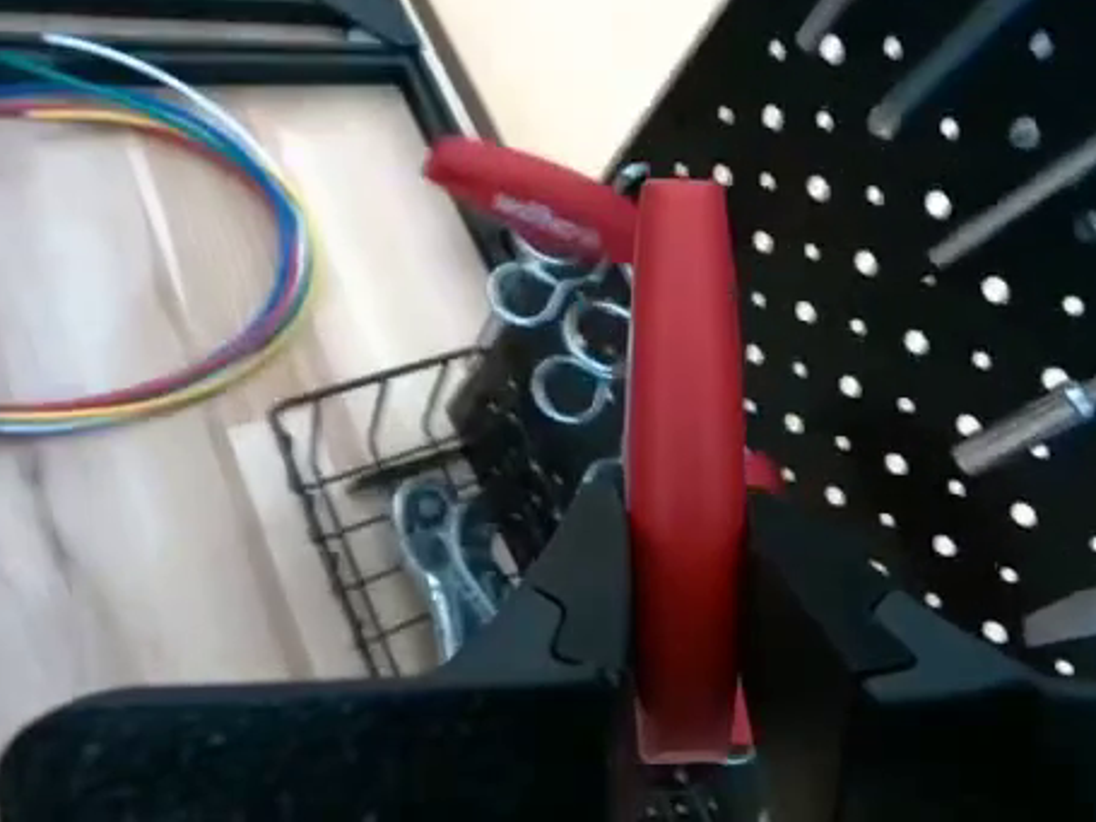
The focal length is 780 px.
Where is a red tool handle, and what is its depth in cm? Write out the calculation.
Pixel: (567, 210)
Opposite edges: (519, 233), (550, 162)
Apparent size = √((550 - 519)² + (233 - 162)²) = 77 px
Real size ≈ 2.3 cm
Distance from the camera = focal length × real size / apparent size = 780 × 2.3 / 77 = 23.3 cm
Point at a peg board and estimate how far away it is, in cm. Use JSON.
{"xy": [904, 350], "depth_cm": 20.7}
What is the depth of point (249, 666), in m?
0.350
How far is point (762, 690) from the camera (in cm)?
8.7
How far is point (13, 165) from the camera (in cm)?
39.9
